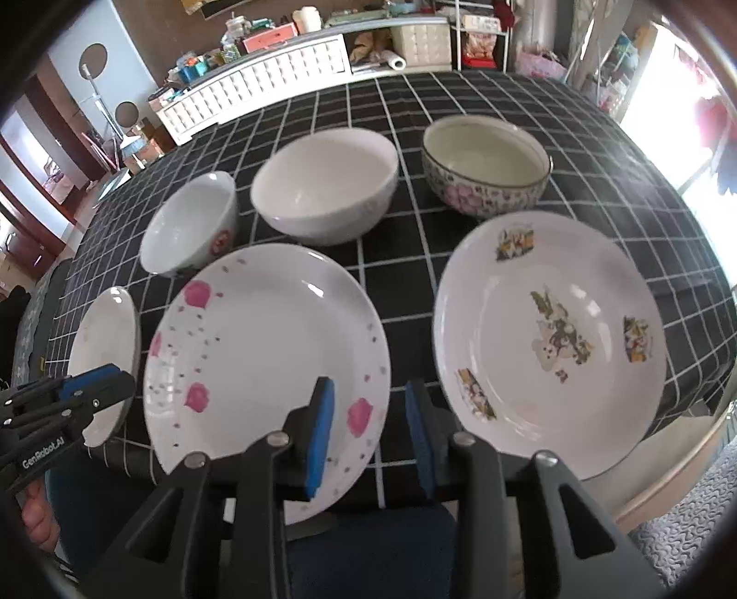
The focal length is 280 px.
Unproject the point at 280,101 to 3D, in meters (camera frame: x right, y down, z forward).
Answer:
(-0.163, -0.386, 0.388)

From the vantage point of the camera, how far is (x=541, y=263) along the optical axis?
179 millimetres

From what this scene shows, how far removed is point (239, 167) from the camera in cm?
30.9

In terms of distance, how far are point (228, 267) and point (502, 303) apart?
0.661 ft

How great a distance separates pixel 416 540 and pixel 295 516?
70 millimetres

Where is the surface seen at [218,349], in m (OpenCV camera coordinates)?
(-0.118, 0.029, 0.195)

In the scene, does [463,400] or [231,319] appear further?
[231,319]

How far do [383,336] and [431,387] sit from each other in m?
0.052

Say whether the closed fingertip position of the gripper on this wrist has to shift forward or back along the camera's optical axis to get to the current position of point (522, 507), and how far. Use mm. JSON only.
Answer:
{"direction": "back", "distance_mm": 73}

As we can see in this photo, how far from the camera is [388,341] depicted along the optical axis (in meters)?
0.186

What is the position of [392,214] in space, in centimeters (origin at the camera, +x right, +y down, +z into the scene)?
(1.9, -8.3, 22.9)

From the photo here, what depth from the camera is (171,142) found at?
1.340 m

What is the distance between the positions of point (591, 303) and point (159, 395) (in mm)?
335

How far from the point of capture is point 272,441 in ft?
0.237

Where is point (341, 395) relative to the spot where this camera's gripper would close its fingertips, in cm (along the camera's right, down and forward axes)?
(-1.8, 1.4, 3.7)

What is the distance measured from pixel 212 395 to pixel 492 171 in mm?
289

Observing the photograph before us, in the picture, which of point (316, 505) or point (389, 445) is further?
point (389, 445)

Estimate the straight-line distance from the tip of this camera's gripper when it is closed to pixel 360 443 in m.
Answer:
0.033

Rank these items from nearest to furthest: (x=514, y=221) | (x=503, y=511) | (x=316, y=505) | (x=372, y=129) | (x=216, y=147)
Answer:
(x=503, y=511) → (x=316, y=505) → (x=514, y=221) → (x=372, y=129) → (x=216, y=147)

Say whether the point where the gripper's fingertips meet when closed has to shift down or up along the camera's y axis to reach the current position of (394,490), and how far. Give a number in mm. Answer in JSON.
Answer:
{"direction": "down", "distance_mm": 70}

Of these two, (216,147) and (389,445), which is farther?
(216,147)

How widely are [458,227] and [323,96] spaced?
0.361 m

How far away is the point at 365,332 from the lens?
160 millimetres

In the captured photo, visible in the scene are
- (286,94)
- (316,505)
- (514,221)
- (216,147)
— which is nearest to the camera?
(316,505)

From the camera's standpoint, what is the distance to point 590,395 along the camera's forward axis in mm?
139

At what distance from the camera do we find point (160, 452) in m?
0.140

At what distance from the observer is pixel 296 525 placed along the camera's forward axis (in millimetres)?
141
